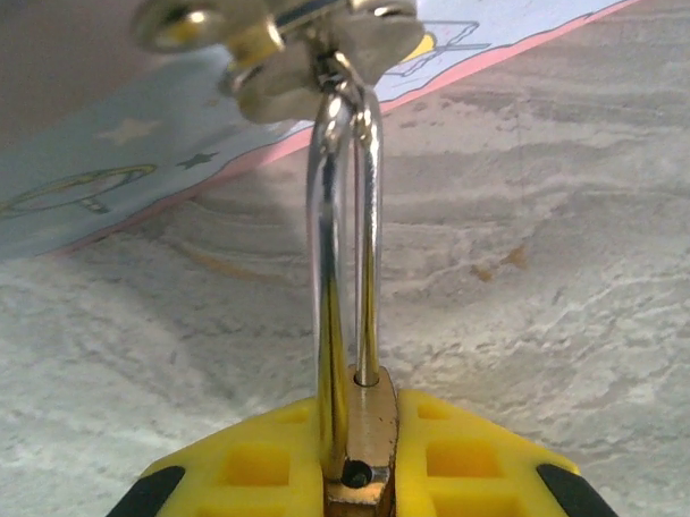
Which is nearer in depth, point column 521, row 458 or point column 182, row 354? -> point column 521, row 458
Where along the depth axis is point column 402, row 168, counting from the camera? Answer in cm. -> 9.2
At what distance from the camera does point column 624, row 85 appear? Answer in cm. -> 8.5
Range to point column 489, row 342? Answer in cm. -> 9.4
From where this photo was taken, how far away is point column 300, row 370? Answer in cm. -> 10.0
I'd like the distance from the camera to point column 454, row 288. Answer in cm. -> 9.4
